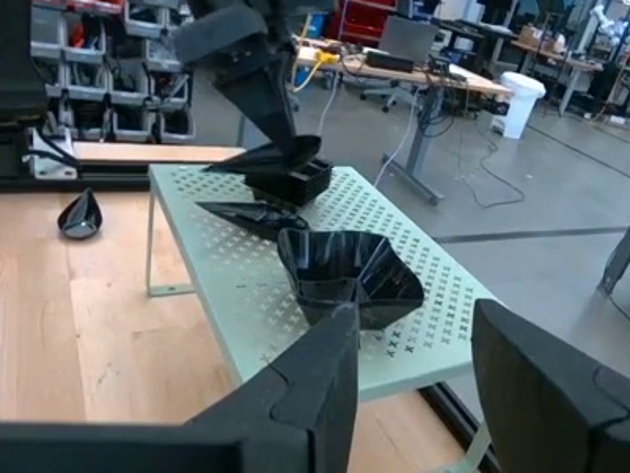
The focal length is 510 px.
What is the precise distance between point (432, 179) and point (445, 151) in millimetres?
732

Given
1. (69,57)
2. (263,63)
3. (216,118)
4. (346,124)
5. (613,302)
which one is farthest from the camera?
(346,124)

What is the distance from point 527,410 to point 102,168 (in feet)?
2.635

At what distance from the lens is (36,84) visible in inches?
25.97

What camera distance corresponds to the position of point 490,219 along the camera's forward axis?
310.7 centimetres

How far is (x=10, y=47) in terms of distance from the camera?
2.028 ft

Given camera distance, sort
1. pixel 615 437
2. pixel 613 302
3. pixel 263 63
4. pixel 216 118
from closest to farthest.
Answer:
pixel 615 437, pixel 263 63, pixel 613 302, pixel 216 118

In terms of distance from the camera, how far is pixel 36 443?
36mm

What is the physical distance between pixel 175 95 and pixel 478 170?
2.448 m

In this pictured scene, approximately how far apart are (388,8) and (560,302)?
3555mm

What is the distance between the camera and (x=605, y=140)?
5589mm

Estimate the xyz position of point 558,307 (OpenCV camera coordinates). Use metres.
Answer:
(1.182, 0.343, 2.365)

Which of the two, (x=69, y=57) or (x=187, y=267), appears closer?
(x=187, y=267)

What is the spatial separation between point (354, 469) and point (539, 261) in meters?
2.620

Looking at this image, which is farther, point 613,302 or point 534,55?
point 534,55

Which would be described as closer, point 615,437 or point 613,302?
point 615,437

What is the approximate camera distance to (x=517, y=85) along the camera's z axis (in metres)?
4.464

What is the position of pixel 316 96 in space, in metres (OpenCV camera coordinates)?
(0.024, -1.262, 4.606)

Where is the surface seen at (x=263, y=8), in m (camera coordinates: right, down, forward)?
(-0.037, -0.168, 0.378)

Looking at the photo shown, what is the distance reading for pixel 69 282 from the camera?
0.574 metres

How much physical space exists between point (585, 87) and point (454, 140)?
2.417 metres

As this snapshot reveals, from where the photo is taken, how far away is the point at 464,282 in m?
0.428

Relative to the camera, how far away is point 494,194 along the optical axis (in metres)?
3.501
